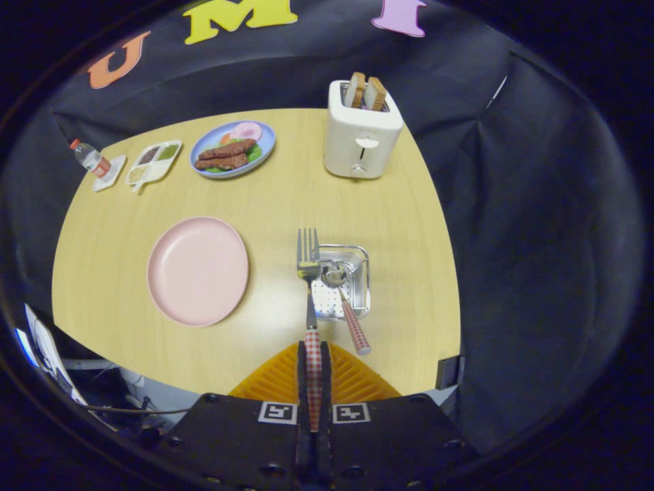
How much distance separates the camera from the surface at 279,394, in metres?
approximately 0.075 metres
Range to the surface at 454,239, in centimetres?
approximately 93.8 centimetres
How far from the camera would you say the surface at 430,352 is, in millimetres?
approximately 324 millimetres
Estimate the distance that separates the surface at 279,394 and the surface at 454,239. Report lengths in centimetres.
approximately 108.0 centimetres
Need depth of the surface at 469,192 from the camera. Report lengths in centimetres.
approximately 77.0 centimetres
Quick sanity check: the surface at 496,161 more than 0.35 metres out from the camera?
yep
